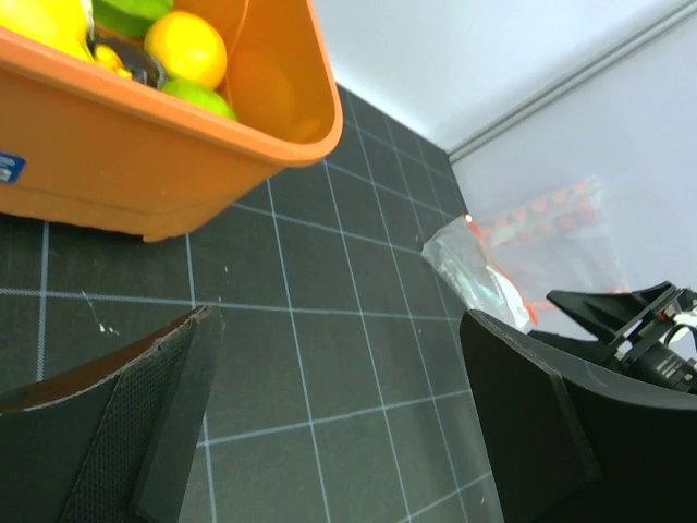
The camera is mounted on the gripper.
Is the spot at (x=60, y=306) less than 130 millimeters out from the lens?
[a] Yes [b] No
b
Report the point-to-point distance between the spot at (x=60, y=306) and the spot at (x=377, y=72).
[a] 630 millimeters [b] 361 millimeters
a
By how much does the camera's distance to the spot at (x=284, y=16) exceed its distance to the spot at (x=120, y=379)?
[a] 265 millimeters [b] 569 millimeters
a
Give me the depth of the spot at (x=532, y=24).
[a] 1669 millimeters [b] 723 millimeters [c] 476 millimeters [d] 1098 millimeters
b
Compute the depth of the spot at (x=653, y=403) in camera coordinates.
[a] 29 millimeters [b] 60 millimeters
b
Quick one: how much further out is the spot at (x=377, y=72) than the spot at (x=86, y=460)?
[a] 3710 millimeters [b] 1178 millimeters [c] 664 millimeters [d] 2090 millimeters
c
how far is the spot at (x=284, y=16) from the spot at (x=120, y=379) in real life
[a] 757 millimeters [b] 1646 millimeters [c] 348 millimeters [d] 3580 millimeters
c
